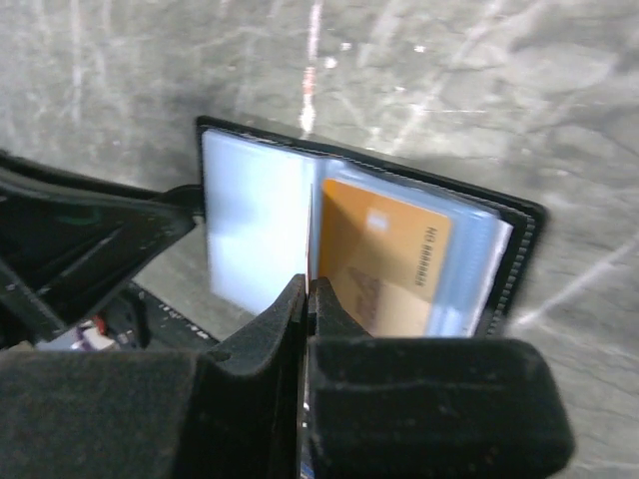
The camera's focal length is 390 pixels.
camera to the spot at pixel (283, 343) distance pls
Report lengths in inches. 3.3 in
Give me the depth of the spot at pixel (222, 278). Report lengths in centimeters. 21.4 cm
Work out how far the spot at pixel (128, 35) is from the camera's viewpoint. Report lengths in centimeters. 21.1 cm
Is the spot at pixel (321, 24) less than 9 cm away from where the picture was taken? no
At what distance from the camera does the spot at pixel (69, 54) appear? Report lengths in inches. 9.8 in
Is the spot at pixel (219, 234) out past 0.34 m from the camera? no
